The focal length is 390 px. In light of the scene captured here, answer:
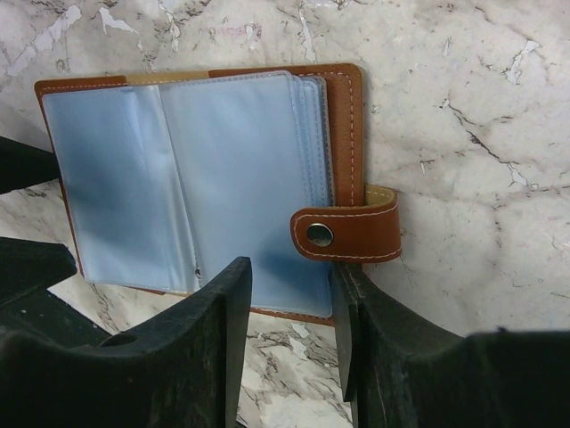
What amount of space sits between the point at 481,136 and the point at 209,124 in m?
0.096

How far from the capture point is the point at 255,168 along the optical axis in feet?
0.482

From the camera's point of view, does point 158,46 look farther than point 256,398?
No

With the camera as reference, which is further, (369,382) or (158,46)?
(158,46)

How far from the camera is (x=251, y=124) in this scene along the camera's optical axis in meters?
0.141

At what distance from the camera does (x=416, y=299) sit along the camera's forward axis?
14.5 centimetres

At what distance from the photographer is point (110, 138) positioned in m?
0.174

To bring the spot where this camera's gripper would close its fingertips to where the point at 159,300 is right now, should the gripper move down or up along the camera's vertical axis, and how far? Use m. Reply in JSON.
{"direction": "down", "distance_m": 0.027}

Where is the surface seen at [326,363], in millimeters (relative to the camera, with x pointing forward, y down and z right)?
(176, 68, 19)

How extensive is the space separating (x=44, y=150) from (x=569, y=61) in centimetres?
21.7

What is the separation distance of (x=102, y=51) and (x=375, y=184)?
13.0 cm

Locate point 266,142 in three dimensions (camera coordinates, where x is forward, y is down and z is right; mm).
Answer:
(141, -26, -6)

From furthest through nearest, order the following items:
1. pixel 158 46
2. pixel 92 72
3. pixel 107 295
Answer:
pixel 107 295 > pixel 92 72 > pixel 158 46

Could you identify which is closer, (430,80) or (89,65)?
(430,80)

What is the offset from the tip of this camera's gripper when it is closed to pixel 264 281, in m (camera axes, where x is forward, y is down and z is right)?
(0.015, 0.009, -0.012)

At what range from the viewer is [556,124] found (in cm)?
10.7

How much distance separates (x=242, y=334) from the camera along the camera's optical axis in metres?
0.127

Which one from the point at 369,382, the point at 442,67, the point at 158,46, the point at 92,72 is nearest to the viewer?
the point at 369,382

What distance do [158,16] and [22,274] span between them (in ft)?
0.360

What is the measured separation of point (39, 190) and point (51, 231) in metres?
0.025

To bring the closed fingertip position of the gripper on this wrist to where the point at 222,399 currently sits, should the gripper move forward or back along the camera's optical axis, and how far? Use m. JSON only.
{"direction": "back", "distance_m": 0.052}

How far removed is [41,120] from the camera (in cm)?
20.3

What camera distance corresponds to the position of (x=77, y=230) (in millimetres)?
202

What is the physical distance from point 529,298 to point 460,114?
0.067m

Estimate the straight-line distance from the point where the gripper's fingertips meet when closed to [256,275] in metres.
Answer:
0.023

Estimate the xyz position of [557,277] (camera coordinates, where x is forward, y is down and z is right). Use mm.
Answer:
(120, 21, 90)

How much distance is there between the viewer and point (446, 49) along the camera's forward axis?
0.113 meters
